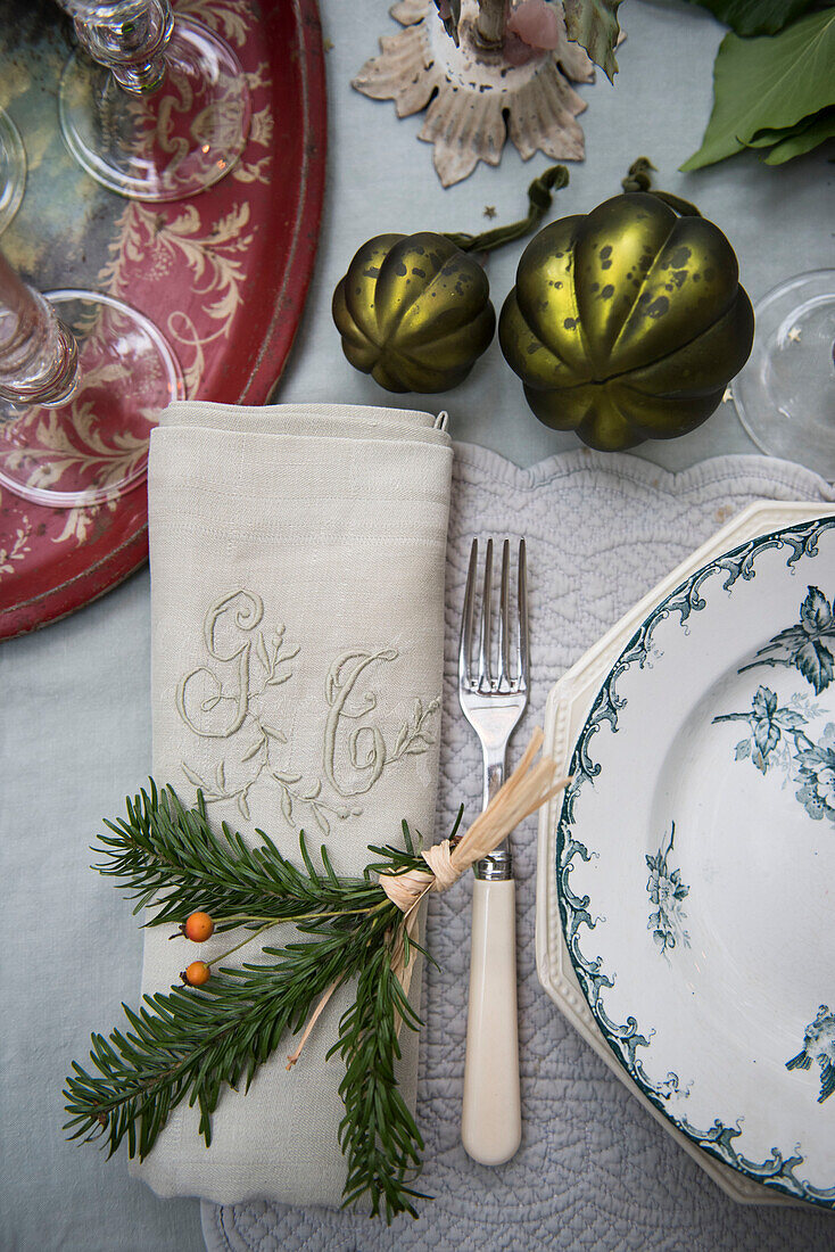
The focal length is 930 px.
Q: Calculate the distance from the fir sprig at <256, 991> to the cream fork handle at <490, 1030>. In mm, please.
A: 80 millimeters
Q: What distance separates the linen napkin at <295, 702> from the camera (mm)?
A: 319 millimeters
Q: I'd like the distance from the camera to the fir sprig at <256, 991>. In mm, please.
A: 286 millimeters
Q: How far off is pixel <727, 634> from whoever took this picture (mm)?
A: 296 millimeters
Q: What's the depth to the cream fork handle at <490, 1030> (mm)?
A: 309 millimeters
